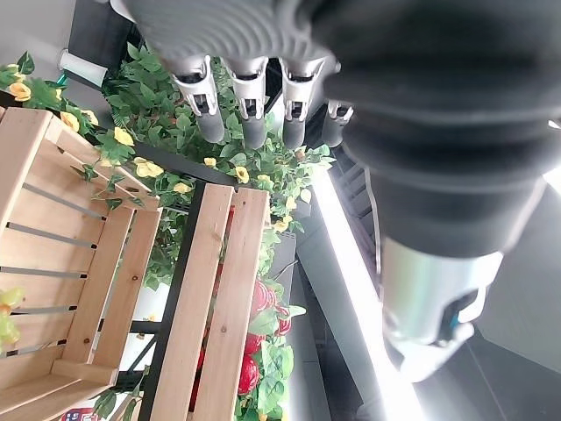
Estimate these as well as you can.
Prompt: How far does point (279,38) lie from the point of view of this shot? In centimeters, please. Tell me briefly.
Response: Along the camera's viewing axis, point (279,38) is 6.9 cm out.

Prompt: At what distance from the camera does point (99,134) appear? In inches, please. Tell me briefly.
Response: Point (99,134) sits 15.0 in from the camera.

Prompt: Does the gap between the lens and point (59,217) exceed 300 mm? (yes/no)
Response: yes

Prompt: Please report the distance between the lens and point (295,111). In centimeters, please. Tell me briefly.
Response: Point (295,111) has a depth from the camera of 15.3 cm.

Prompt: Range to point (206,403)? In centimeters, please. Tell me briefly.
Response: From where the picture was taken, point (206,403) is about 35.7 cm away.

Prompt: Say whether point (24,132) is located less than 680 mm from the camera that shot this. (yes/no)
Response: yes

